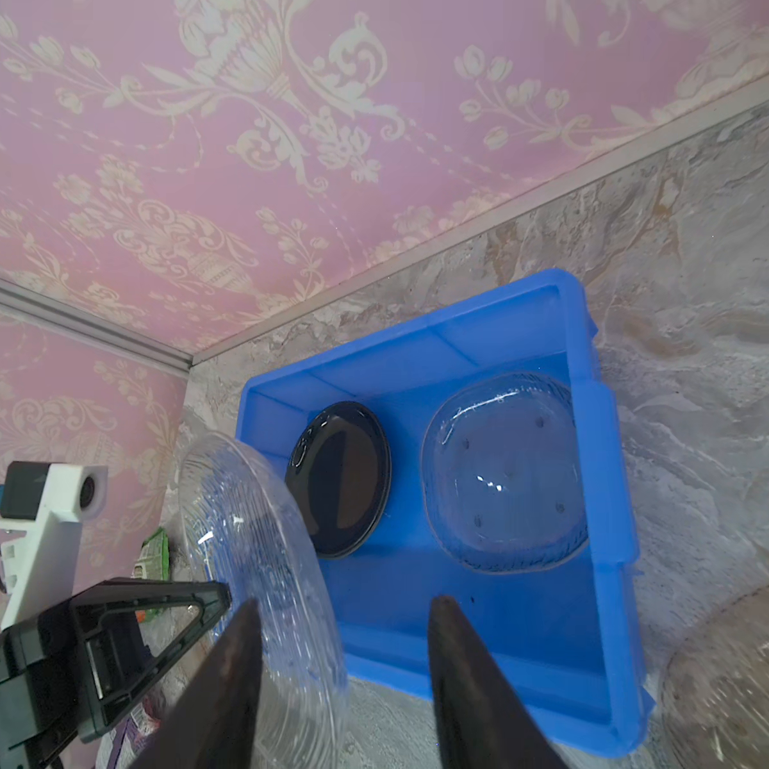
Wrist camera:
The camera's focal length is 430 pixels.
If the camera pans right, will the blue plastic bin located at (555, 620) drift toward the middle of the frame? Yes
Once the photo is flipped top to bottom, which side of the frame holds the blue plastic bin located at (555, 620), left or right? Right
